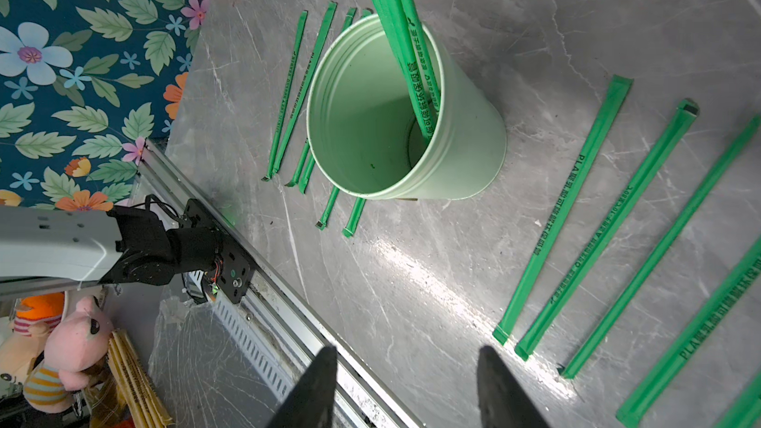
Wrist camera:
sideways offset of the storage container at (468, 146) from fingertips: right 46 millimetres
the storage container at (468, 146) distance from viewpoint: 210 millimetres
the storage container at (468, 146) height off gripper centerline, wrist view: up 16 millimetres
